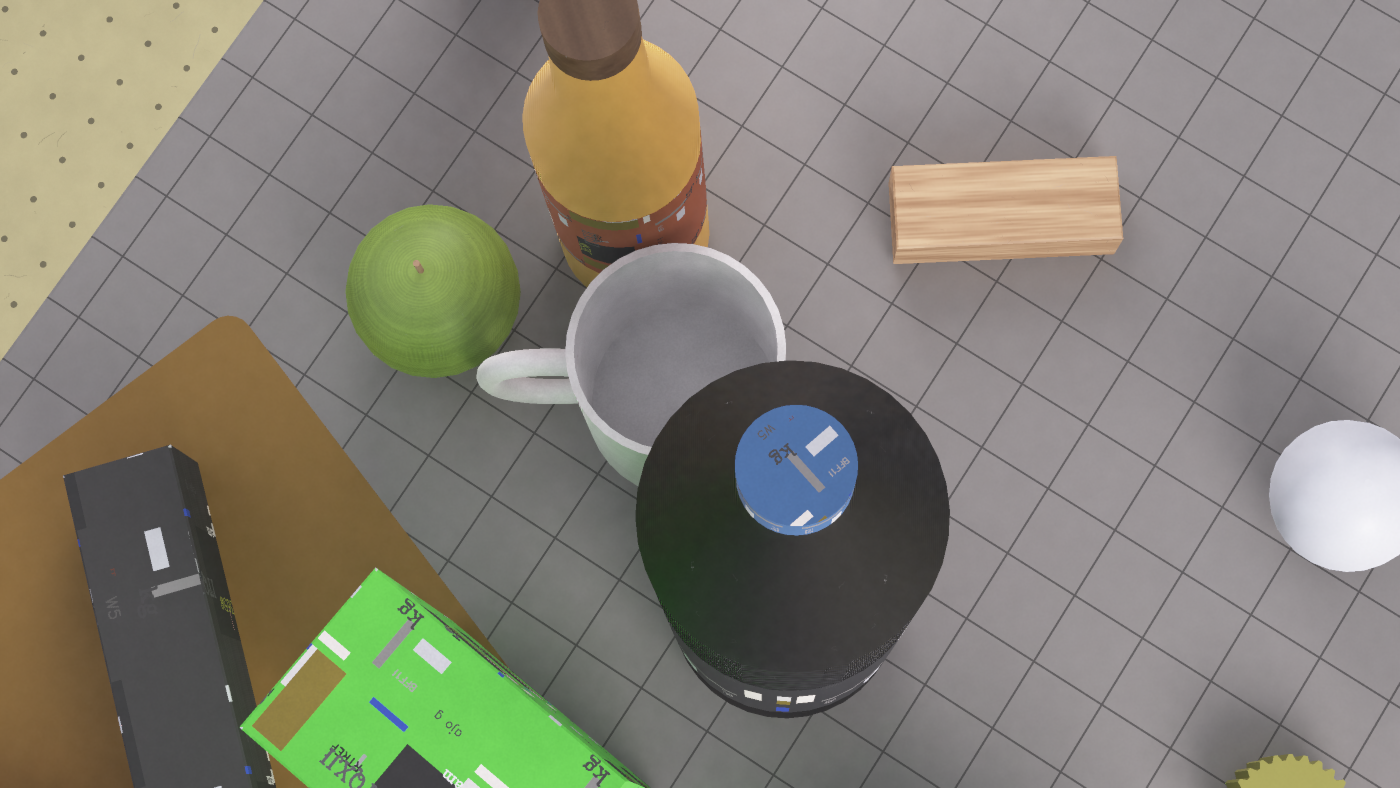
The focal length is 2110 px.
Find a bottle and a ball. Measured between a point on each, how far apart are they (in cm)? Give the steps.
Bottle: pixel (613, 136), depth ≈ 67.9 cm
Ball: pixel (1340, 495), depth ≈ 76.5 cm
Gap across the image ≈ 28.6 cm
Depth gap = 76.5 - 67.9 = 8.6 cm
Straight-line distance = √(gap across the image² + depth gap²) = √(28.6² + 8.6²) = 29.9 cm
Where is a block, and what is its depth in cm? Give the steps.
Location: (1005, 210)
Opposite edges: (890, 215), (1120, 204)
Apparent span = √((1120 - 890)² + (215 - 204)²) = 230 px
Real span ≈ 9.0 cm
Distance from the camera = focal length × real span / apparent span = 2110 × 9.0 / 230 = 82.6 cm
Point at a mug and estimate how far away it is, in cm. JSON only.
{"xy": [646, 346], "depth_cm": 83.6}
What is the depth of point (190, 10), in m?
1.843
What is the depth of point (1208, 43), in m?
0.859
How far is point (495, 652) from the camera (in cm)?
81.6
